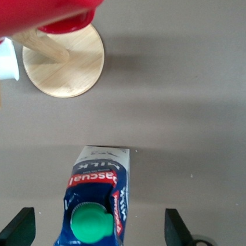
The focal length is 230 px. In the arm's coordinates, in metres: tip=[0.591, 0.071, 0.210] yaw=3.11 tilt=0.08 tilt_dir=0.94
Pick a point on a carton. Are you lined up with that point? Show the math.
Carton: pixel (98, 215)
Spot straight below the gripper: (102, 207)
Error right in the picture ≈ -0.003 m
Error up in the picture ≈ -0.005 m
Picture right, in the arm's axes = (cos(yaw), sin(yaw)) = (cos(3.11), sin(3.11)) = (-1.000, 0.032)
Picture up, in the arm's axes = (-sin(yaw), cos(yaw)) = (-0.032, -1.000)
Move = error right · picture right + error up · picture up = -0.003 · (-1.000, 0.032) + (-0.005) · (-0.032, -1.000) = (0.003, 0.005) m
Target = tip + move = (0.591, 0.071) + (0.003, 0.005) = (0.594, 0.076) m
Length of the move = √(0.003² + 0.005²) = 0.006 m
Lined up (within 0.02 m)? 0.006 < 0.02, so yes
